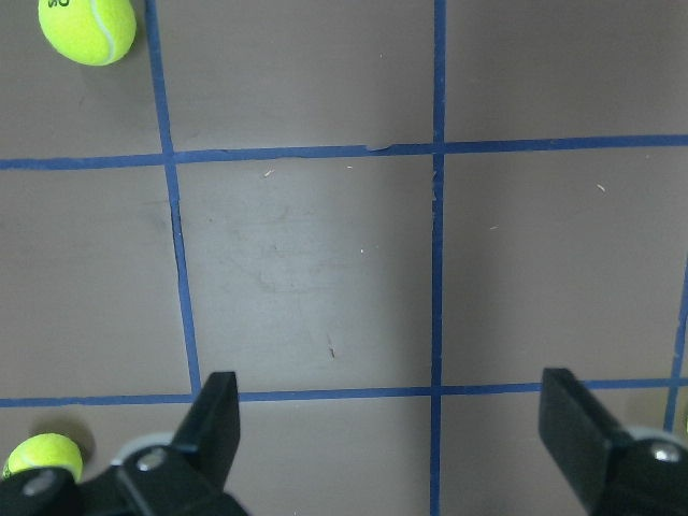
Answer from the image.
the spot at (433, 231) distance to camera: 460 millimetres
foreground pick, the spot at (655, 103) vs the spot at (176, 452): The spot at (176, 452)
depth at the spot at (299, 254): 465 millimetres
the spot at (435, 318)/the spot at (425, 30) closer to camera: The spot at (425, 30)
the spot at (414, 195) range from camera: 452 millimetres
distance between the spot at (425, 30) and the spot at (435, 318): 256 millimetres
